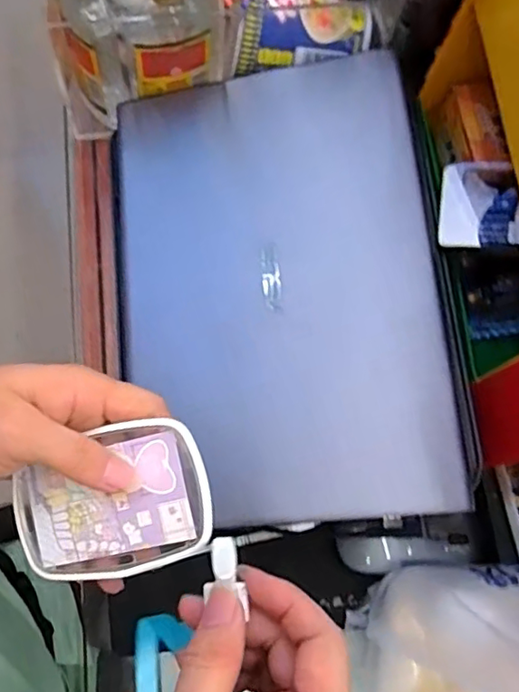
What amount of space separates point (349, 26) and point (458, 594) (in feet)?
1.43

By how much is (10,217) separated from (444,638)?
1.47 meters

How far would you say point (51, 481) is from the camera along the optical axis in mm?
284

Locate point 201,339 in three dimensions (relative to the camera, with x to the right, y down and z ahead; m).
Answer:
(-0.047, -0.003, 0.462)

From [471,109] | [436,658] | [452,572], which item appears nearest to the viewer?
[436,658]

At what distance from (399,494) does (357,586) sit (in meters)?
0.09

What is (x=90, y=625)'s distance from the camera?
1.534 ft

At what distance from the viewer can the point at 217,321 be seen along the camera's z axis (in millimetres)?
465

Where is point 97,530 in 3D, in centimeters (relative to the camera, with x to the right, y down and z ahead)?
(-8.2, 9.4, 27.6)

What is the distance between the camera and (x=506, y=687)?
0.979 ft

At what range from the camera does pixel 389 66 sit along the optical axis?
48.7 centimetres

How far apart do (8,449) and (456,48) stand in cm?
44.8

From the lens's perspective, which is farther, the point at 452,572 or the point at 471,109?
the point at 471,109

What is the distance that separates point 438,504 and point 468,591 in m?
0.06

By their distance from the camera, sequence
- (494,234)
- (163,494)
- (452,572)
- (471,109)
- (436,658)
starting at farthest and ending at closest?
(471,109) → (494,234) → (452,572) → (436,658) → (163,494)

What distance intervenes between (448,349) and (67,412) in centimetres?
27.5

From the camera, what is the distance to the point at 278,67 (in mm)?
504

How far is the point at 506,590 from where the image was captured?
37.7 centimetres

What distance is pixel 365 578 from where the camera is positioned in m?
0.42

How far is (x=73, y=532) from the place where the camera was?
0.912ft

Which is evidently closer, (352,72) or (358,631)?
(358,631)

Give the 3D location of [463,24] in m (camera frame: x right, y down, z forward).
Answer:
(0.142, -0.226, 0.470)

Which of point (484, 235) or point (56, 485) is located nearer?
point (56, 485)
